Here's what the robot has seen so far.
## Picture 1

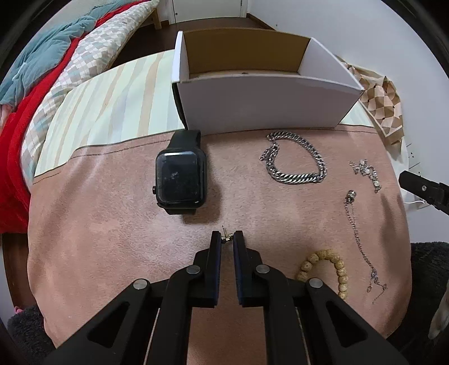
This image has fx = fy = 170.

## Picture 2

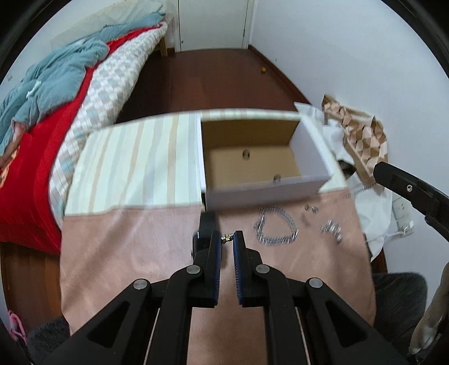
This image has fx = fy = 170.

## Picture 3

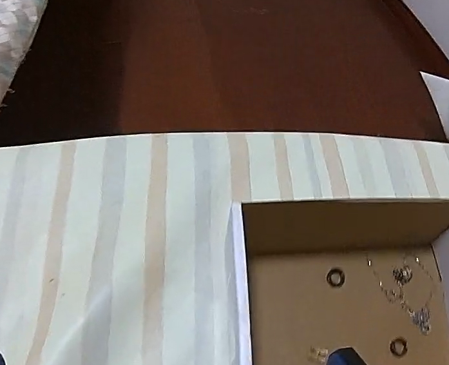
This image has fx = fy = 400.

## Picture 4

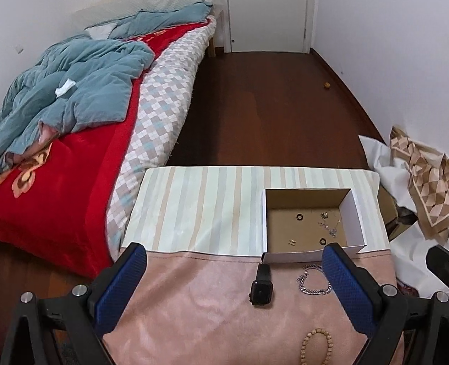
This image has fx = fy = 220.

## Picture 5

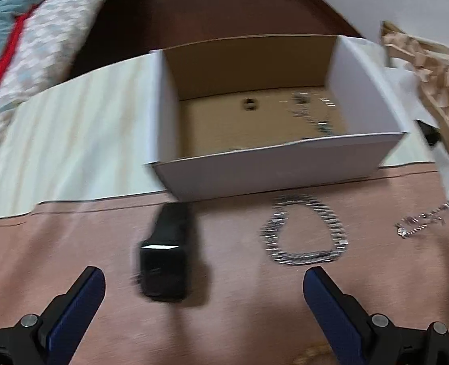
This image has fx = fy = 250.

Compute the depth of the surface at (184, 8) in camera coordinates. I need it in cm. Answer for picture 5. Depth: 120.8 centimetres.
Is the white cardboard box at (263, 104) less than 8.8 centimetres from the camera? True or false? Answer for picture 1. false
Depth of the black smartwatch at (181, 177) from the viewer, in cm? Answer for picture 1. It's about 10.3 centimetres away.
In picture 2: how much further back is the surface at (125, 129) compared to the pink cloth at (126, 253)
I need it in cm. 10.6 centimetres farther.
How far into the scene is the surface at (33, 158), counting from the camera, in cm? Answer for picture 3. 31.7 centimetres.
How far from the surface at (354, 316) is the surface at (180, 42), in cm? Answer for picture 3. About 102.4 centimetres apart.
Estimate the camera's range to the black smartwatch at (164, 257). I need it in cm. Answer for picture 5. It's 13.9 centimetres away.
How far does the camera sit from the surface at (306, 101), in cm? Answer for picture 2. About 105.7 centimetres.
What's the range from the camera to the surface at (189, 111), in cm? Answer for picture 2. The camera is 100.2 centimetres from the surface at (189, 111).
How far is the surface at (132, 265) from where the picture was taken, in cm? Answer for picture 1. The depth is 12.4 centimetres.
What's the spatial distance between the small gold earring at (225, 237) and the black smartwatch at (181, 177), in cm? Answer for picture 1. ~6.2 centimetres
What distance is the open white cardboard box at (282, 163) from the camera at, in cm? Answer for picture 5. Looks like 16.0 centimetres.
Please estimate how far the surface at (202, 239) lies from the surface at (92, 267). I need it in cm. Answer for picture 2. 19.4 centimetres
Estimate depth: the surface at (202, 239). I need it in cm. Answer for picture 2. Somewhere near 18.5 centimetres.
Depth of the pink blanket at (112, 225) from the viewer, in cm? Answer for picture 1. It's 13.5 centimetres away.
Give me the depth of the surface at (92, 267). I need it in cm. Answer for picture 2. Approximately 19.0 centimetres.
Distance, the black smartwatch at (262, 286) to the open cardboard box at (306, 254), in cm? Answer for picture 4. Best guess: 8.8 centimetres.
